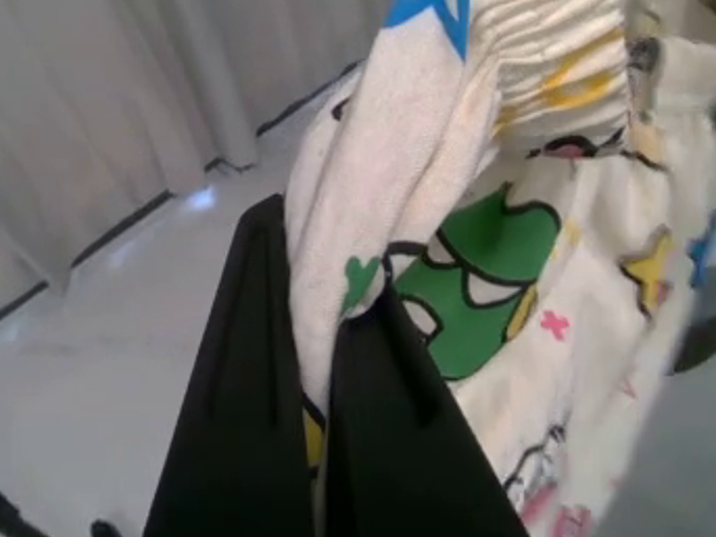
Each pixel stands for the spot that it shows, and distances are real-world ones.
the point at <216, 63> → the point at <140, 427> length ... 0.79 meters
the point at <149, 312> depth value ... 1.46 meters
camera distance difference the point at <124, 272> vs the point at <140, 427> ... 0.25 meters
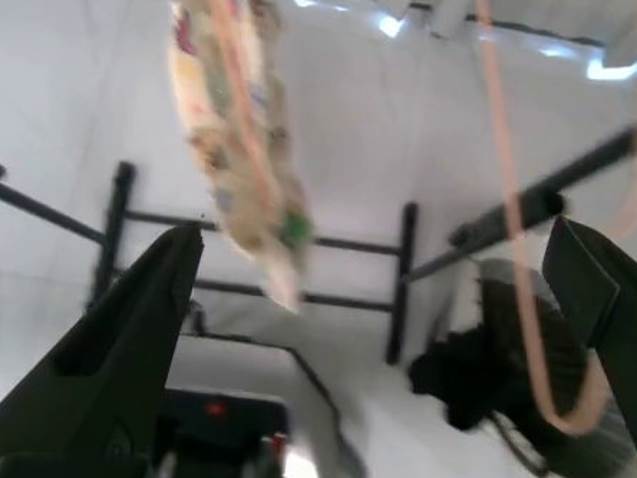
the point at <223, 276> → the point at <345, 201> length ... 0.36 meters
the point at <429, 135> depth value ... 1.25 meters
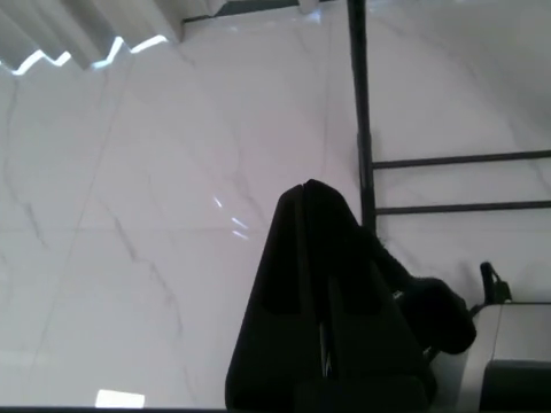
the point at <527, 262> → the point at <87, 29> length ... 1.67 meters
the point at <527, 262> depth value ... 0.88 meters
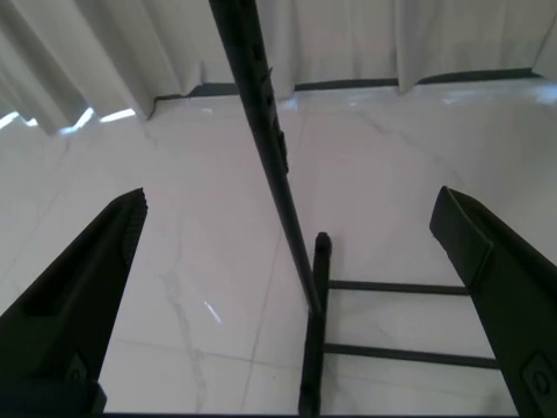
the point at <419, 26> → the point at <436, 43> length ... 0.09 meters
the point at <500, 390> depth value ... 0.69 meters
